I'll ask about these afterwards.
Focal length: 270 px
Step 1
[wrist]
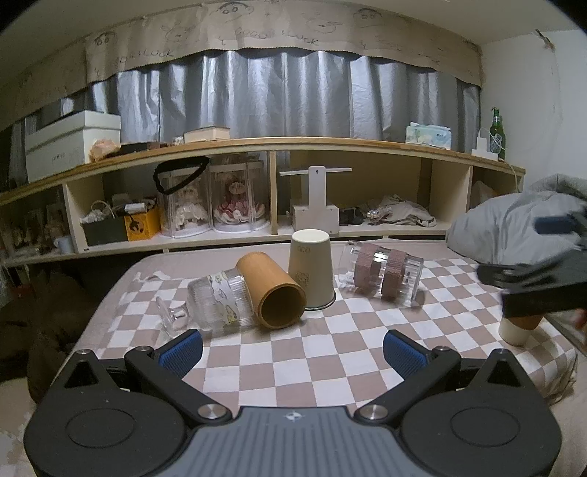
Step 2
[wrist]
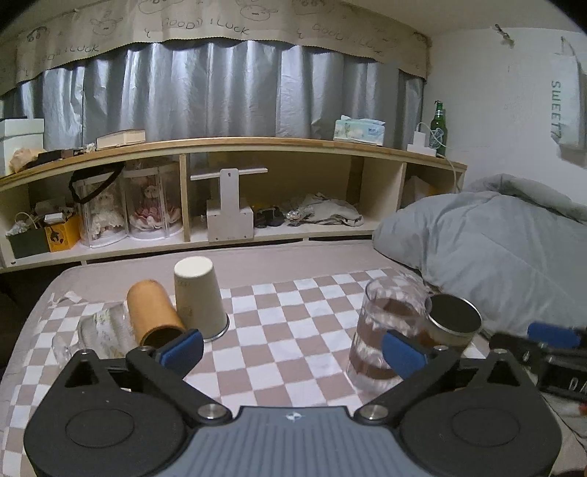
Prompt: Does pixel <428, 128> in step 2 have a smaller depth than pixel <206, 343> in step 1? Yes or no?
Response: no

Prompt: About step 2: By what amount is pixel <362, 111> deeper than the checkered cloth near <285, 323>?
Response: 59.2 cm

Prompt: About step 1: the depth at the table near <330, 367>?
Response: 30.6 cm

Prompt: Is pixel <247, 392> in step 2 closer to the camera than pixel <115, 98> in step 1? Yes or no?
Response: yes

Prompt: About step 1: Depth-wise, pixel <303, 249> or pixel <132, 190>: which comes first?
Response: pixel <303, 249>

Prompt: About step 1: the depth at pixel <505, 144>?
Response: 87.0 cm

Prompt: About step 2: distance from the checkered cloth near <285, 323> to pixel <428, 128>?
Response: 111.2 cm

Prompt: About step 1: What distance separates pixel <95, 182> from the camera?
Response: 81.6 cm

